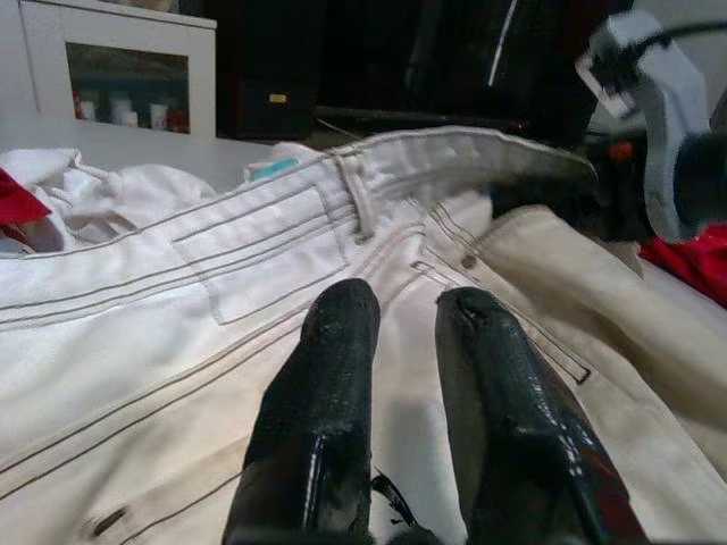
Question: Going by depth from the camera, is the surface at column 214, row 329 the nearer one relative to the surface at column 115, row 117? Return a boolean.
Answer: True

Question: Find the depth of the surface at column 128, row 195. Roughly is fine.
Answer: About 305 millimeters from the camera.

Question: As seen in the photo, which lies farther from the camera: the surface at column 126, row 30 or the surface at column 26, row 313?
Answer: It would be the surface at column 126, row 30.

Question: So how far away from us is the surface at column 184, row 388 in this picture? Roughly is fine.
Answer: It's roughly 144 millimeters from the lens.

Question: Checking: how far is the surface at column 128, row 195 from the surface at column 115, row 117? Roughly is fine.
Answer: Just about 823 millimeters.

Question: From the camera, how far is the surface at column 201, row 343? Roughly is fine.
Answer: Roughly 158 millimeters.

Question: How far is the surface at column 126, row 30 away from the surface at column 184, row 388? Roughly is fine.
Answer: Just about 1034 millimeters.

